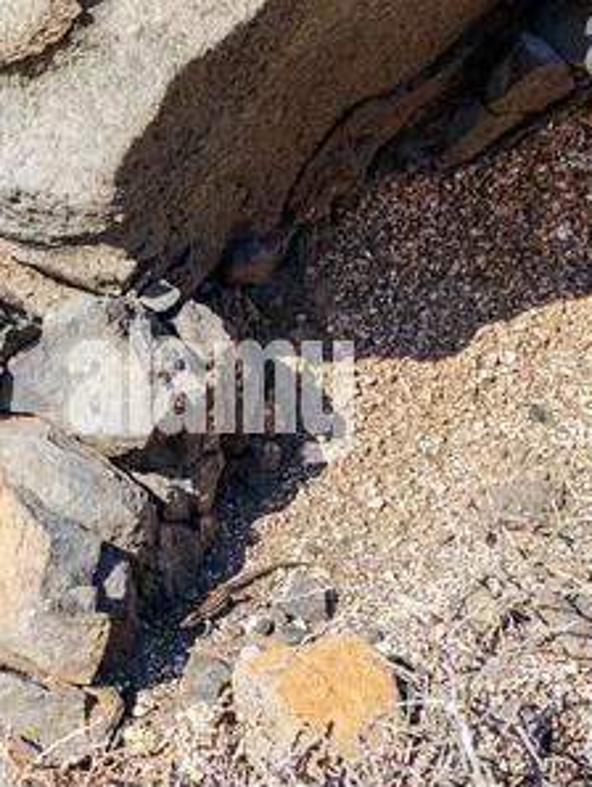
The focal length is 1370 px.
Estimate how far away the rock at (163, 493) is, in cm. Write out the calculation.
Edges: (130, 477), (191, 490)
Actual size ≈ 17.6 cm
Apparent size = √((191 - 130)² + (490 - 477)²) = 62 px
Depth = focal length × actual size / apparent size = 1370 × 17.6 / 62 = 388.9 cm
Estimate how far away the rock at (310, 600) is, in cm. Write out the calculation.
Edges: (283, 588), (333, 614)
Actual size ≈ 15.5 cm
Apparent size = √((333 - 283)² + (614 - 588)²) = 56 px
Depth = focal length × actual size / apparent size = 1370 × 15.5 / 56 = 379.2 cm
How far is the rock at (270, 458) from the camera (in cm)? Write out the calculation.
Edges: (268, 439), (268, 473)
Actual size ≈ 10.6 cm
Apparent size = 473 - 439 = 34 px
Depth = focal length × actual size / apparent size = 1370 × 10.6 / 34 = 427.1 cm
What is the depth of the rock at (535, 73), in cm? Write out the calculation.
Edges: (554, 50), (493, 114)
Actual size ≈ 29.0 cm
Apparent size = √((554 - 493)² + (114 - 50)²) = 88 px
Depth = focal length × actual size / apparent size = 1370 × 29.0 / 88 = 451.5 cm
